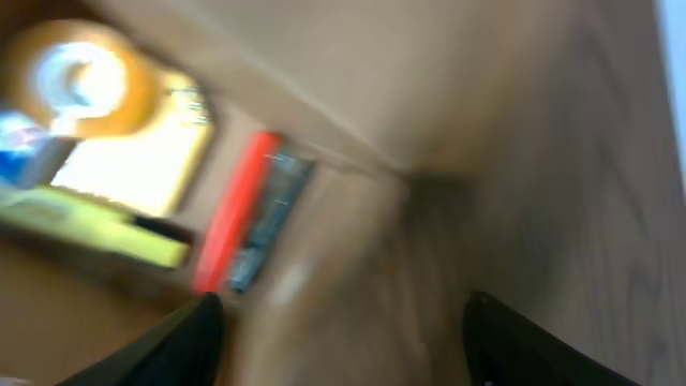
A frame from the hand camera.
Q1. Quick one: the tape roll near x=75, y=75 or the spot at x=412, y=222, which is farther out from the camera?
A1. the spot at x=412, y=222

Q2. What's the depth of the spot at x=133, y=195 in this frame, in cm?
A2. 19.6 cm

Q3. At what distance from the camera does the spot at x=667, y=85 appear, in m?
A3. 0.346 m

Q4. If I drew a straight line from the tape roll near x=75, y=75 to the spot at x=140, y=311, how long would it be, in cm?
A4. 13.5 cm

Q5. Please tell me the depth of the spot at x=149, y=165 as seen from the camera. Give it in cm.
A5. 19.7 cm

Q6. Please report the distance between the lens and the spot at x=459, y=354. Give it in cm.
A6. 29.0 cm

